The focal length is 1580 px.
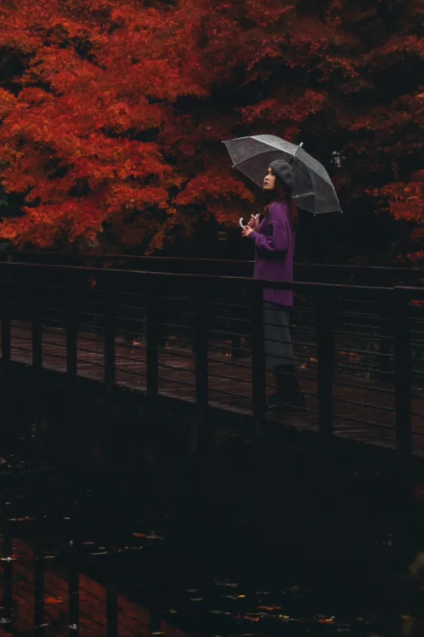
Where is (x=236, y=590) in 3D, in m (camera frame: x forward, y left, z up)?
(11.07, -0.17, -1.88)

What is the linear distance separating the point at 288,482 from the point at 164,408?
5.36ft

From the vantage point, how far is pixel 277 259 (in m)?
13.1

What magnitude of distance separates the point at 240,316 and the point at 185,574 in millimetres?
8304

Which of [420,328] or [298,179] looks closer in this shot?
[420,328]

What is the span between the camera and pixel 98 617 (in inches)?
414

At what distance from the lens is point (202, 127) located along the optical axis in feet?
67.1

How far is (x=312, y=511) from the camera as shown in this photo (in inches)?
519

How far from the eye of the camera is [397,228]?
70.3 ft

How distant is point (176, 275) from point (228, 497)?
228cm

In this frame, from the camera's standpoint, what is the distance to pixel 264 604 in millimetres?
10659

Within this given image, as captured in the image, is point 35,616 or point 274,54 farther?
point 274,54

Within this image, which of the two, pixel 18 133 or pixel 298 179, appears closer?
pixel 298 179

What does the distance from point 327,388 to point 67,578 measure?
93.3 inches

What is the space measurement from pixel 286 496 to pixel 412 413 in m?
2.75

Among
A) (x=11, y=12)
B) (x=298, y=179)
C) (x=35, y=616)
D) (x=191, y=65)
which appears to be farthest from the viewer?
(x=11, y=12)

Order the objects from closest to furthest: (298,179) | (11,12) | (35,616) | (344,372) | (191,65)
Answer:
1. (35,616)
2. (298,179)
3. (344,372)
4. (191,65)
5. (11,12)

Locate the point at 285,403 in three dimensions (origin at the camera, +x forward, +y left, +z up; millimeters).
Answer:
(12931, -593, -690)

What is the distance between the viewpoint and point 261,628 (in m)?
10.0

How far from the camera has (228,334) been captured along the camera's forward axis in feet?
46.3

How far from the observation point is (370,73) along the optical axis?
20234 millimetres

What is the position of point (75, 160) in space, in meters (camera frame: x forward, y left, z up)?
(20.55, 1.79, 2.07)

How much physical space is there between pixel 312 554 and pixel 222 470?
9.28ft
